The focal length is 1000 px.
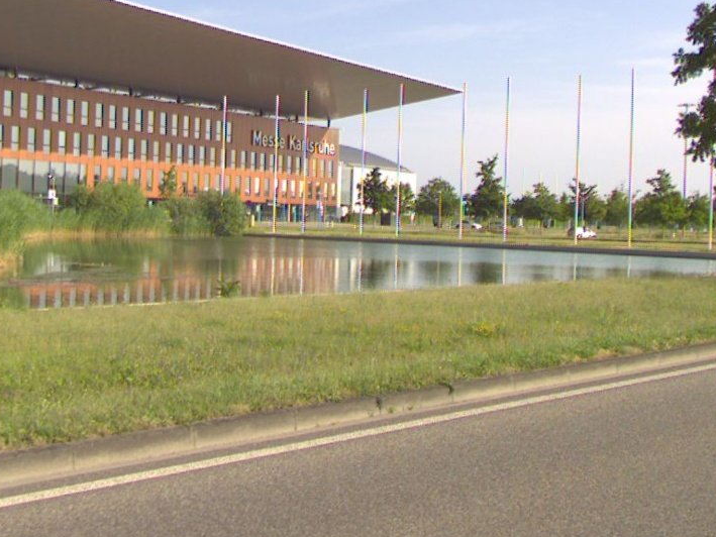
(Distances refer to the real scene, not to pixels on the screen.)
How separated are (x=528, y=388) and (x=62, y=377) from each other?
15.9 feet

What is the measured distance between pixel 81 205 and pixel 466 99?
3095cm

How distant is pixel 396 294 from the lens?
21617 mm

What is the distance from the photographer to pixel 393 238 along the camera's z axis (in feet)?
261

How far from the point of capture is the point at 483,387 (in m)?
9.48

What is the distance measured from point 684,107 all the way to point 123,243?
4738cm

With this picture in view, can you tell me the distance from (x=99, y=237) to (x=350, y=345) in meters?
62.6

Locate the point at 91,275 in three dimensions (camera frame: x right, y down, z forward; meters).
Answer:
(-7.73, 0.19, 28.20)

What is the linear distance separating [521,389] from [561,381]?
0.67m

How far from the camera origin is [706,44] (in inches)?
1488

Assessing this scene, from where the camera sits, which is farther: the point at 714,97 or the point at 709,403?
the point at 714,97

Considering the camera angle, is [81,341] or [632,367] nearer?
[632,367]

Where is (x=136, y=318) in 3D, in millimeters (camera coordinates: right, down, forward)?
(-3601, 788, 15959)

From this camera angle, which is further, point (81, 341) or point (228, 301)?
point (228, 301)

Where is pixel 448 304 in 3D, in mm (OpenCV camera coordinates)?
(1683, 662, 20323)

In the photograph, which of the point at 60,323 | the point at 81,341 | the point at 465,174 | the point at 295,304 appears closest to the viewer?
the point at 81,341

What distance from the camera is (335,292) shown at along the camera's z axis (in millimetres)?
21723

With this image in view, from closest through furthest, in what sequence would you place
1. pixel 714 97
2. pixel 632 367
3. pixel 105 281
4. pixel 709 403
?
pixel 709 403, pixel 632 367, pixel 105 281, pixel 714 97

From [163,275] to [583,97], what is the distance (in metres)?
52.9

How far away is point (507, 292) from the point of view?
23.4 meters

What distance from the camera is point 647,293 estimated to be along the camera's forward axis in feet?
81.5

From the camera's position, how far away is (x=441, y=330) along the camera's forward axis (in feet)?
52.4

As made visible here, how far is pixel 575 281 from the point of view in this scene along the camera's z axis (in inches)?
1102
